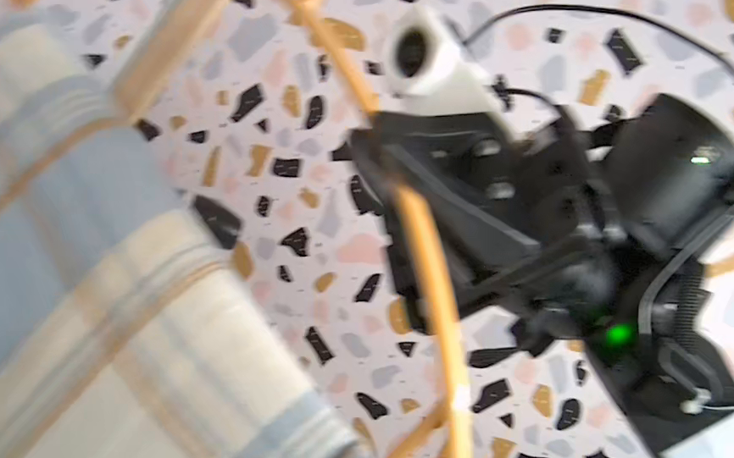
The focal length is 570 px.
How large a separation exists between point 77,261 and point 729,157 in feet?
1.02

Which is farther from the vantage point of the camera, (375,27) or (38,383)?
(375,27)

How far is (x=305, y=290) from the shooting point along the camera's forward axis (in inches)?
30.73

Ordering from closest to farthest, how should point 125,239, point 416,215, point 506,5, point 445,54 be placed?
1. point 416,215
2. point 125,239
3. point 445,54
4. point 506,5

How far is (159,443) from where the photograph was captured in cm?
22.1

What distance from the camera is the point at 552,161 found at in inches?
10.16

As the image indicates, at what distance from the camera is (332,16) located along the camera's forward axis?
77.8 centimetres

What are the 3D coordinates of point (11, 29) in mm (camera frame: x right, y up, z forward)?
(-178, 91, 291)

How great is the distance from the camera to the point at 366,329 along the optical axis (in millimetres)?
766

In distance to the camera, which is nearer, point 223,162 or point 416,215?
point 416,215

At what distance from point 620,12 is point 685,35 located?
75mm

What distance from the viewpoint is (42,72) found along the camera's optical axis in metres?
0.28

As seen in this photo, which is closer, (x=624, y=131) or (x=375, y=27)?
(x=624, y=131)

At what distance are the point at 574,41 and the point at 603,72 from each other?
49 millimetres

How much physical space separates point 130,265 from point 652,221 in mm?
249

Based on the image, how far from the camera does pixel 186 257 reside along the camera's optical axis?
0.809ft

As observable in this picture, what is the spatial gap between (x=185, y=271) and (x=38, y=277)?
7.2cm

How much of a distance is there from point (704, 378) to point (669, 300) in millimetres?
45

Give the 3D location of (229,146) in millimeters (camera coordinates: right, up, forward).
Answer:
(-193, 100, 800)

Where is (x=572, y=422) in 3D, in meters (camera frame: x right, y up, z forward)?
(0.259, -0.235, 0.718)

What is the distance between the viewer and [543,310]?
29.2 cm

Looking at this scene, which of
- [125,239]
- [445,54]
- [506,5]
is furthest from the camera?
[506,5]

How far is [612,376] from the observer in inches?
12.86
